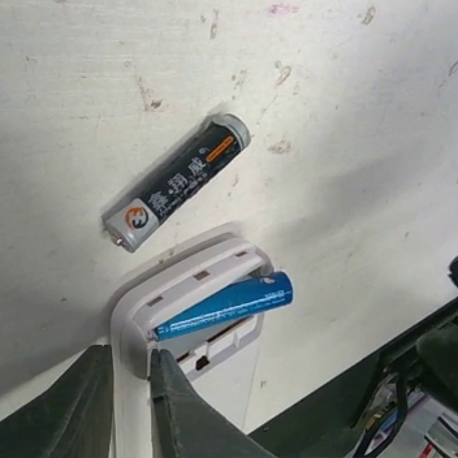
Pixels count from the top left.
left or right: which way does the dark battery located at (x=175, y=182) go to reach the blue battery located at (x=251, y=296)?

Right.

To bring the dark battery located at (x=175, y=182) over to the blue battery located at (x=251, y=296), does the robot need to move it down or up in the image?

Down.

